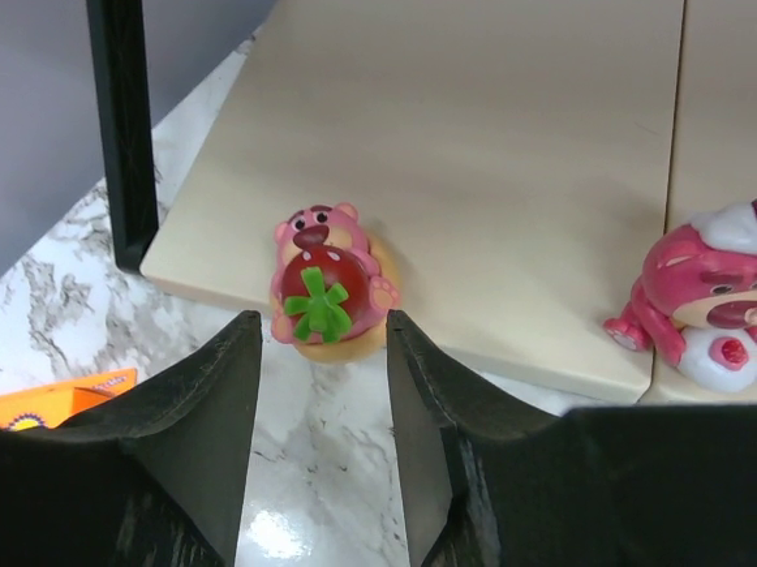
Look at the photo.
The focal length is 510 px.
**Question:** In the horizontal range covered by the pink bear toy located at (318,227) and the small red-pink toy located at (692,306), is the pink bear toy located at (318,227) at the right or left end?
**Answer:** Left.

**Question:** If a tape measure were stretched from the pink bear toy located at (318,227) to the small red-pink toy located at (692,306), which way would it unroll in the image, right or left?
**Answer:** Right.

